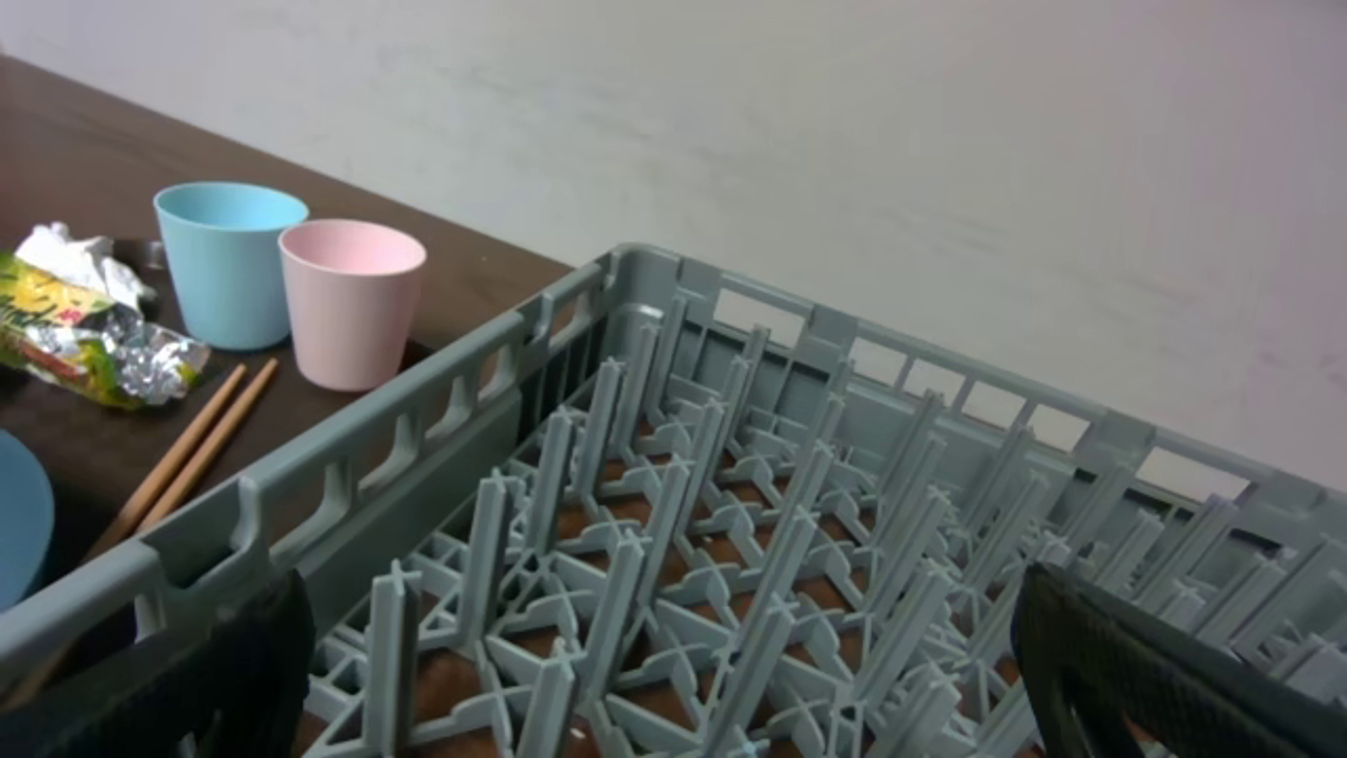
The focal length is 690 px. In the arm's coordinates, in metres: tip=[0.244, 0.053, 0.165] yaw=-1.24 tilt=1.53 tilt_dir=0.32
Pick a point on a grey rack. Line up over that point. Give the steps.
Grey rack: at (695, 571)
Going straight down, the gripper lands: below the image
Error right in the image ≈ 0.046 m
Error up in the image ≈ 0.175 m
Image right, in the arm's axes = (cos(yaw), sin(yaw)) = (cos(-1.24), sin(-1.24)) = (0.325, -0.946)
Image up, in the arm's axes = (-sin(yaw), cos(yaw)) = (0.946, 0.325)
Move = error right × image right + error up × image up = 0.046 × (0.325, -0.946) + 0.175 × (0.946, 0.325) = (0.180, 0.013) m
Goal = tip + move = (0.244, 0.053) + (0.180, 0.013) = (0.424, 0.066) m
Length of the move = √(0.180² + 0.013²) = 0.180 m
Lined up before moving (within 0.02 m)? 0.180 ≥ 0.02, so no
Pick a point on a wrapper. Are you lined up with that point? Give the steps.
Wrapper: at (81, 340)
Going straight down, the gripper lands: below the image
Error right in the image ≈ -0.253 m
Error up in the image ≈ 0.215 m
Image right, in the arm's axes = (cos(yaw), sin(yaw)) = (cos(-1.24), sin(-1.24)) = (0.325, -0.946)
Image up, in the arm's axes = (-sin(yaw), cos(yaw)) = (0.946, 0.325)
Move = error right × image right + error up × image up = -0.253 × (0.325, -0.946) + 0.215 × (0.946, 0.325) = (0.121, 0.309) m
Goal = tip + move = (0.244, 0.053) + (0.121, 0.309) = (0.365, 0.362) m
Length of the move = √(0.121² + 0.309²) = 0.332 m
Lined up (within 0.02 m)? 0.332 ≥ 0.02, so no
